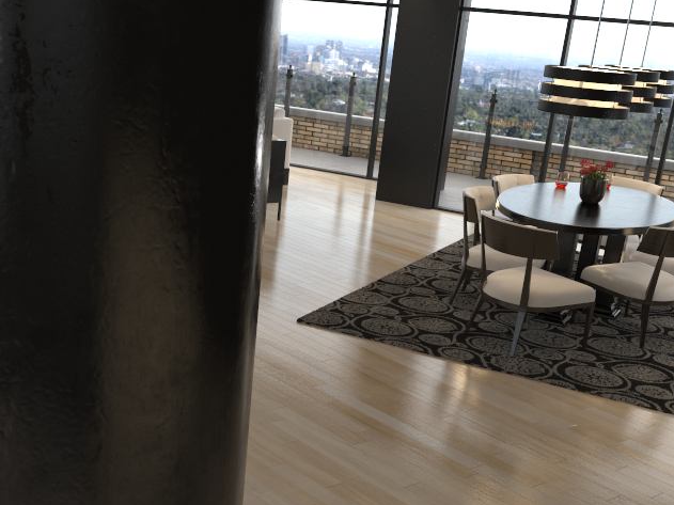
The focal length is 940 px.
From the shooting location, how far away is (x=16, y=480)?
1.05 meters

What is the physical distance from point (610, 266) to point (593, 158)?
135 inches

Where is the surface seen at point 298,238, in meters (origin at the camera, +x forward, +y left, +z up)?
(8.41, 0.34, 0.12)

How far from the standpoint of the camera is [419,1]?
10.1m

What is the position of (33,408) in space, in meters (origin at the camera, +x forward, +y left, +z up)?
(1.04, 0.34, -0.18)

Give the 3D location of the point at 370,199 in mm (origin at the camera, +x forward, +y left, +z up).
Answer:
(10697, -360, 580)

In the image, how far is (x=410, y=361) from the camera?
554cm

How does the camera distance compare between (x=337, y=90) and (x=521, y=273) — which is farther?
(x=337, y=90)

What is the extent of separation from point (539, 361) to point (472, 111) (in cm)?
490

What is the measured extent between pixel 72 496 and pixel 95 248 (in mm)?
306

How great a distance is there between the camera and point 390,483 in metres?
3.98

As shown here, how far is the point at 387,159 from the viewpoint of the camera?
34.6 feet

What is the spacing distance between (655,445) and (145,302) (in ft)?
13.6

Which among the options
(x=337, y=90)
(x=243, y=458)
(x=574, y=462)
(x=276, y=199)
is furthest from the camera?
(x=337, y=90)

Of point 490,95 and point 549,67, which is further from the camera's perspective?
point 490,95

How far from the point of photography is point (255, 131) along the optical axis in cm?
115

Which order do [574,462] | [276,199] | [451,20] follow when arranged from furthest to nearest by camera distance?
[451,20] → [276,199] → [574,462]

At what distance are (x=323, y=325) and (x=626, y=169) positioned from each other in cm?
476

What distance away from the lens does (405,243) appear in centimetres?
863

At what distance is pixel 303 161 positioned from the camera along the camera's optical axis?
12.5 meters

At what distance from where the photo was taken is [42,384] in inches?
40.8

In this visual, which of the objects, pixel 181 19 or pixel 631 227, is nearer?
pixel 181 19

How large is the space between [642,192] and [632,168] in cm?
198
